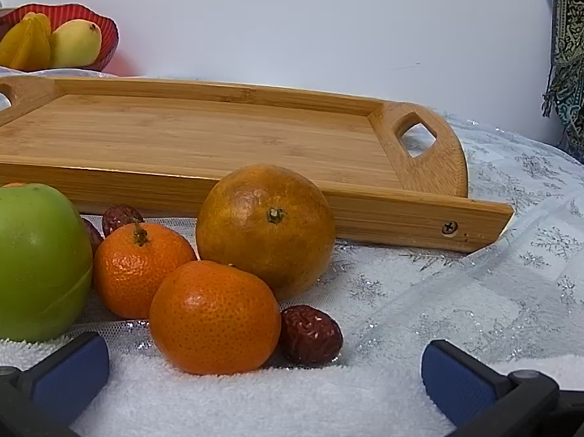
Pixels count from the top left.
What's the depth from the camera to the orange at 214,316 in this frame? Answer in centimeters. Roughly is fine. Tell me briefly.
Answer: Depth: 14 centimeters.
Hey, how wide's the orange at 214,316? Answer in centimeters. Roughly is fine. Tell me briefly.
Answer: Around 4 centimeters, I'd say.
